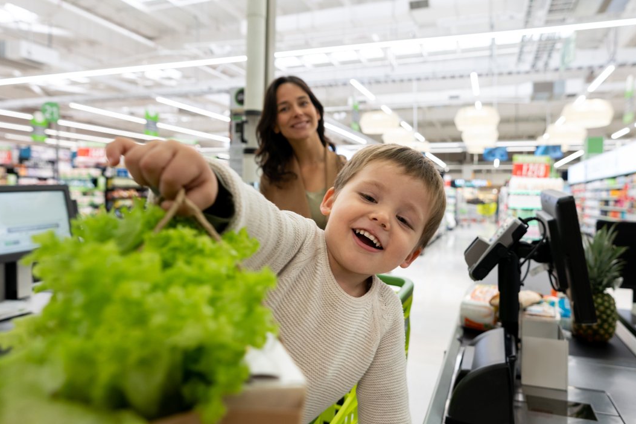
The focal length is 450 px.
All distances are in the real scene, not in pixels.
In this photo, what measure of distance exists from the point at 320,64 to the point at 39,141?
28.0 ft

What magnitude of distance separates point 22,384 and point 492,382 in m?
1.20

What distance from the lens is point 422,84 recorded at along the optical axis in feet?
48.5

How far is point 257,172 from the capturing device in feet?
10.7

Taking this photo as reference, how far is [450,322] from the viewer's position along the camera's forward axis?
5172 millimetres

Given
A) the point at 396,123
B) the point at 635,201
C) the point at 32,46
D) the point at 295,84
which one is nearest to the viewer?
the point at 295,84

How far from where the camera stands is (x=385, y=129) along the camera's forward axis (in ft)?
30.0

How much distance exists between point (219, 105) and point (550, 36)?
1174 cm

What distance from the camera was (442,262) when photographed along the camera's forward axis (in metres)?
9.90

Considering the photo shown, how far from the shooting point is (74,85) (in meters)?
14.1

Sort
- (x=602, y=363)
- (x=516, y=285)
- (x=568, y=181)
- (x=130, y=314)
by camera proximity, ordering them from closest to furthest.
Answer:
(x=130, y=314), (x=516, y=285), (x=602, y=363), (x=568, y=181)

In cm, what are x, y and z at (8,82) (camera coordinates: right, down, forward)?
(-605, -254, 905)

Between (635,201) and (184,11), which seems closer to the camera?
(184,11)

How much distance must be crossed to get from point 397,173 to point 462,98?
13299 mm

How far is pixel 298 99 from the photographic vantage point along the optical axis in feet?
6.60

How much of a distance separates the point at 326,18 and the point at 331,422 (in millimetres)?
8987

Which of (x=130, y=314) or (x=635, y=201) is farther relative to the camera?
(x=635, y=201)

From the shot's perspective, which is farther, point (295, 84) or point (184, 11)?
point (184, 11)

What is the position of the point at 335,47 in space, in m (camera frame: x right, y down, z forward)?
(0.27, -2.44, 6.64)

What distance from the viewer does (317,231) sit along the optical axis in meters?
1.01

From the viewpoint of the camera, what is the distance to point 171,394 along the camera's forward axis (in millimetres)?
330

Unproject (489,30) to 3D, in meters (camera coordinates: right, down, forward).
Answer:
(2.55, -2.70, 6.56)

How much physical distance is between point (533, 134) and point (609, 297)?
23.9 metres
